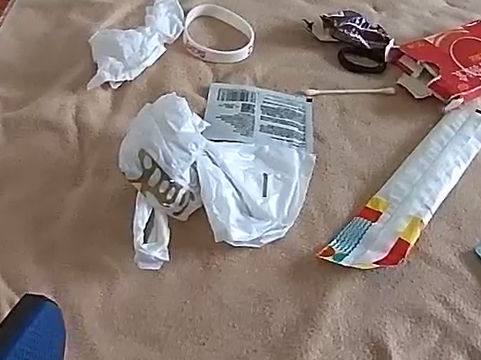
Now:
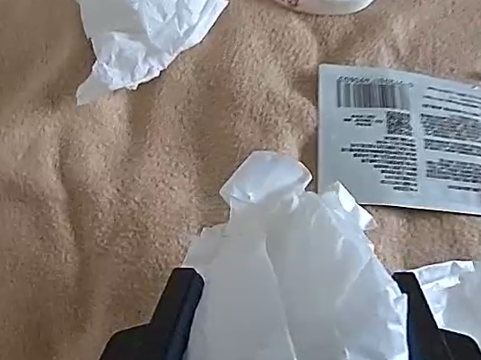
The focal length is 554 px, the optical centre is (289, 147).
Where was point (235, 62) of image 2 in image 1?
[167, 79]
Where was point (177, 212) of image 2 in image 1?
hidden
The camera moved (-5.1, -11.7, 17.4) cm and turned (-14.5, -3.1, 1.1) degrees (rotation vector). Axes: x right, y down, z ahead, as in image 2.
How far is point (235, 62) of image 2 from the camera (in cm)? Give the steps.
In image 1: (167, 79)
Lens distortion: small
With the camera's turn undone = (167, 79) rotated by (14.5, 3.1, -1.1) degrees = (189, -67)
Shift in y = -67 − 62 = -129 px
Pixels from centre = -67 − 147 = -214 px
Depth = (focal length × move down − pixels from centre × move ahead) ÷ shift = (554 × (-11.7) − (-214) × 17.4) ÷ (-129) = (-6481.8 − (-3723.6)) ÷ (-129) = -2758.2 ÷ (-129) = 21.4 cm
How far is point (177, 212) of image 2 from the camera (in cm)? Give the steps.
In image 1: hidden, so can't triangulate
Estimated depth ≈ 18.0 cm
